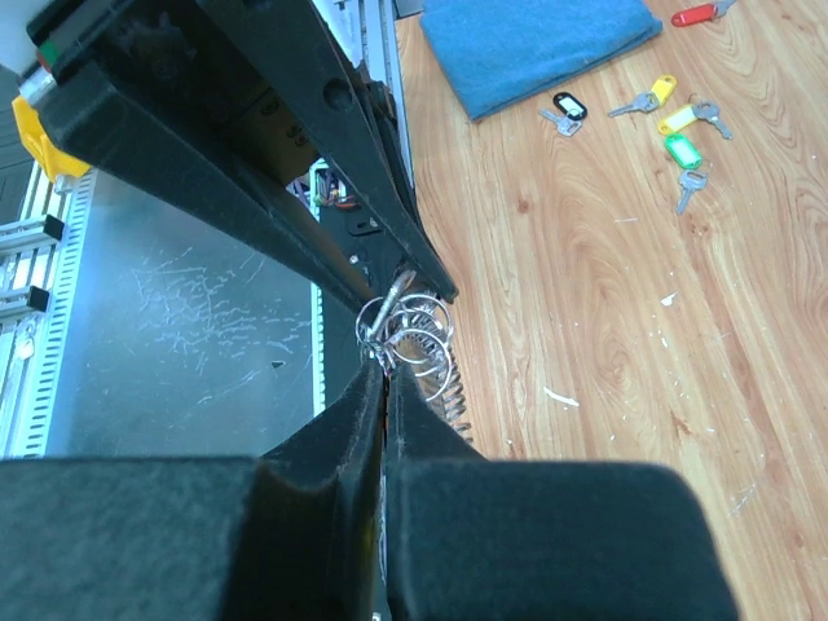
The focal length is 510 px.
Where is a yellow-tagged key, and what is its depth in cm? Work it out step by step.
Pixel: (682, 117)
Edge pixels: (660, 132), (691, 111)
Size in pixels = sqrt((691 - 660)^2 + (132 - 111)^2) = 37 px
Physical size ≈ 4.0 cm
Depth = focal length * physical size / size in pixels = 510 * 4.0 / 37 = 55.1 cm
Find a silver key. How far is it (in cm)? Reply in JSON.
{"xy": [691, 180], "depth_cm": 50.8}
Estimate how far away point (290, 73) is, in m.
0.129
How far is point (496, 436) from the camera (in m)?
0.463
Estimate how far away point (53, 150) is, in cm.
67.8
